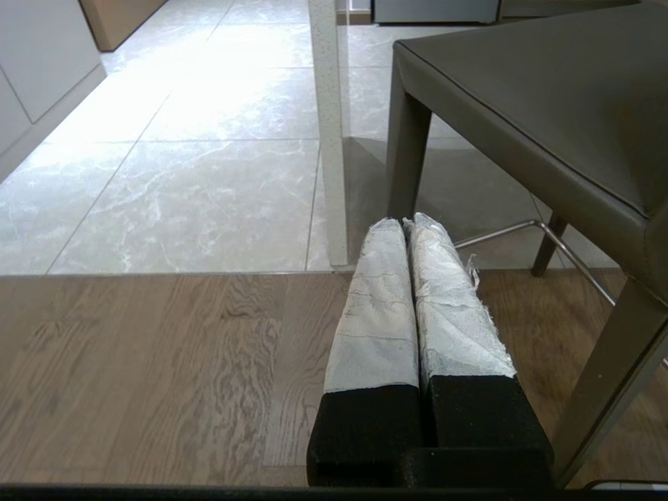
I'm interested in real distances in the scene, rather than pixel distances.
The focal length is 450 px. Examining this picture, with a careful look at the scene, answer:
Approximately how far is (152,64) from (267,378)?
161.3 cm

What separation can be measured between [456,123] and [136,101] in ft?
5.031

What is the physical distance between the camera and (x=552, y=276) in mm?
980

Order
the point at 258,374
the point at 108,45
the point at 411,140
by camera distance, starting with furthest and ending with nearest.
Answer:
the point at 108,45
the point at 258,374
the point at 411,140

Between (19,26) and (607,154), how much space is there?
1.673 metres

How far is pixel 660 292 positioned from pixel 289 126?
4.430 feet

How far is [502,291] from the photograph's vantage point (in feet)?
3.149

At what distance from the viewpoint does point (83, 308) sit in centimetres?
96.6

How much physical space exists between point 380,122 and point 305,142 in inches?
10.57

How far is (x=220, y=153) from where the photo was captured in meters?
1.395

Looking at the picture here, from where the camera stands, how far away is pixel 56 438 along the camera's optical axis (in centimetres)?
77.0

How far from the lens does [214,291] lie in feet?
3.249

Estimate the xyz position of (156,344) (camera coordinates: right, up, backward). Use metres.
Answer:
(-0.345, -0.184, -0.896)

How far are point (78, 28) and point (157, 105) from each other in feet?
1.353

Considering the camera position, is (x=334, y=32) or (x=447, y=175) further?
(x=447, y=175)

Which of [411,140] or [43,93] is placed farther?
[43,93]

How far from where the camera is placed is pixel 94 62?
1756mm

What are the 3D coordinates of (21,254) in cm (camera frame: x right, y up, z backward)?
(-73.3, -0.9, -109.7)

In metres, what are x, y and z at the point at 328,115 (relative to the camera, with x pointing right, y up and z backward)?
(-0.008, 0.228, -0.765)

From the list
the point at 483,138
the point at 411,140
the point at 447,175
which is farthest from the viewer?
the point at 447,175

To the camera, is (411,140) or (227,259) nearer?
(411,140)

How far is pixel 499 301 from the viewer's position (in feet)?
3.086

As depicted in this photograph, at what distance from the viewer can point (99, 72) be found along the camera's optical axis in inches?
70.42
